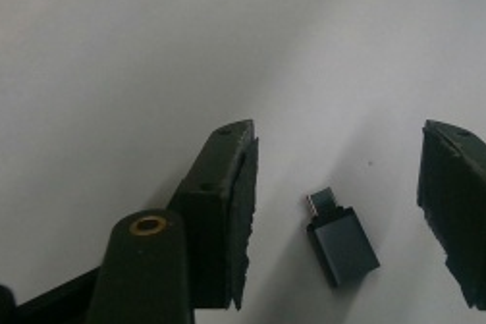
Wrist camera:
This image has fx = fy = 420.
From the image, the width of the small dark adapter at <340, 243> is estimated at 0.6 inches.
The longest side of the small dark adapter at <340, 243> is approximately 1.0 inches.
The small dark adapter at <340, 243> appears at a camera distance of 4.5 inches.
